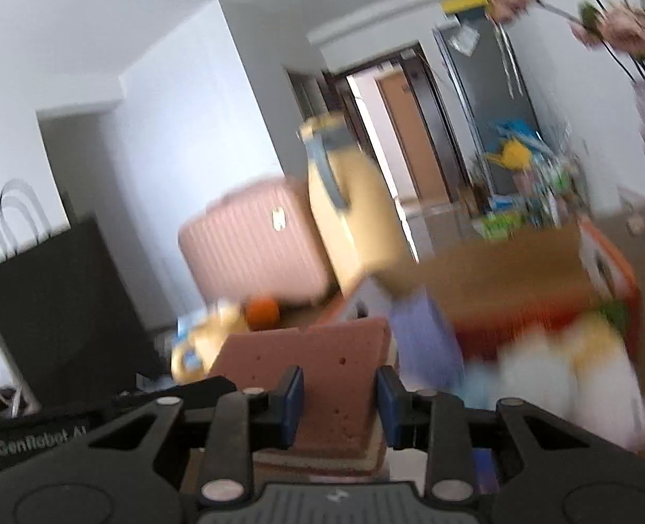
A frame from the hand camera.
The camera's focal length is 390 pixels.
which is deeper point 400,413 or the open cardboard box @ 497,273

the open cardboard box @ 497,273

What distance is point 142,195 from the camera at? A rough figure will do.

357 centimetres

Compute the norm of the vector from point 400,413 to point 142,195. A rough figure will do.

398 centimetres

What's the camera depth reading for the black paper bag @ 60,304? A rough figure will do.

54 centimetres

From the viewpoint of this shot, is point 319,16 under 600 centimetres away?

yes

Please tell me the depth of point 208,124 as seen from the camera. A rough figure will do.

307 centimetres

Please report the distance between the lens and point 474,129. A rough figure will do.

287 centimetres

